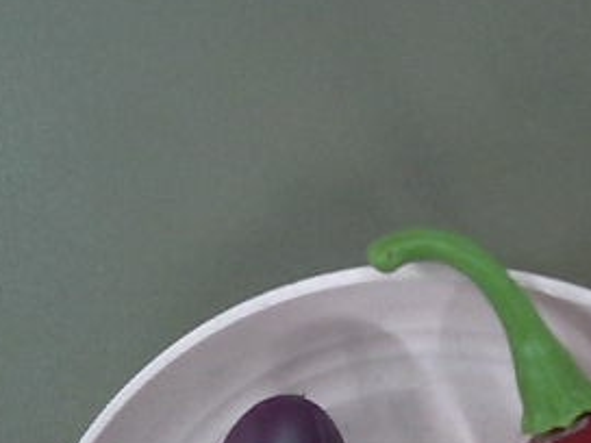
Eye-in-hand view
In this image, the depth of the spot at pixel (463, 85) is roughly 231 mm.
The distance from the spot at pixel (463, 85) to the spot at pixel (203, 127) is 65 mm.
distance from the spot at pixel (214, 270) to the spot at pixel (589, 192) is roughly 91 mm
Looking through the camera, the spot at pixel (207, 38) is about 252 mm away.
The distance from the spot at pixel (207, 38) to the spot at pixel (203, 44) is 2 mm.
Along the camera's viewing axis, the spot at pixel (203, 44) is 252 mm out.
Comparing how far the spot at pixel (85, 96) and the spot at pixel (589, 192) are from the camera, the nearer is the spot at pixel (589, 192).
